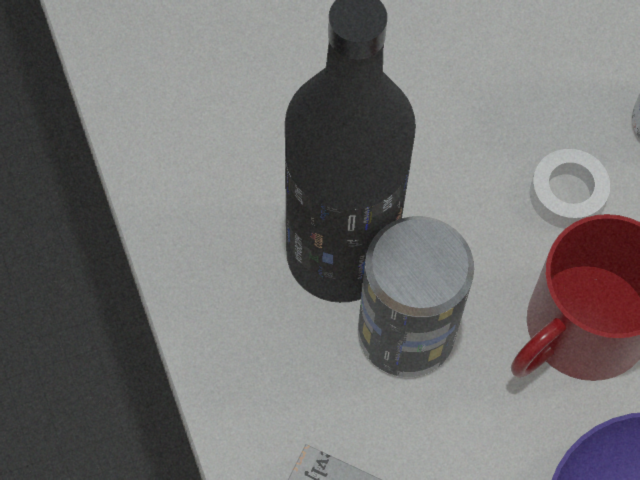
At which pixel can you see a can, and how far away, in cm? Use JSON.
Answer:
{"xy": [413, 295], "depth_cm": 88.2}

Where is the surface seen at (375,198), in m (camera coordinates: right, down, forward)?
(0.032, -0.024, 0.866)

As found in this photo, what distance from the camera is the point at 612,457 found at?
95.6cm

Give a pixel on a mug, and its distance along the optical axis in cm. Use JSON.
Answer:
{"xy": [589, 295], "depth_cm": 101.1}

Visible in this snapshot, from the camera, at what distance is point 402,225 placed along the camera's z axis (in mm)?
900

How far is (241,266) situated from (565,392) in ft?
0.773

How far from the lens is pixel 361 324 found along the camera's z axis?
37.94 inches

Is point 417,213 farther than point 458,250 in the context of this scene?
Yes

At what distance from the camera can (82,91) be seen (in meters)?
1.073

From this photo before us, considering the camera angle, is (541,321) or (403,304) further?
(541,321)

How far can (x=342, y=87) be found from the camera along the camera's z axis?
2.587 ft

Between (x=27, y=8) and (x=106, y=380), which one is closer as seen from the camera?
(x=106, y=380)

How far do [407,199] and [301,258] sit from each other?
111 millimetres

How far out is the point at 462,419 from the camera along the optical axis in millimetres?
978

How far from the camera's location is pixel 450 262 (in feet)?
2.923

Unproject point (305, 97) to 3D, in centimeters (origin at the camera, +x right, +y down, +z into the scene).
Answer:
(-0.8, -8.0, 83.1)

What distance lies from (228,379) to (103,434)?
80.9 cm

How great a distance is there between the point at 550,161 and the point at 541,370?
5.87 inches

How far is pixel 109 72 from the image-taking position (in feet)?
3.544
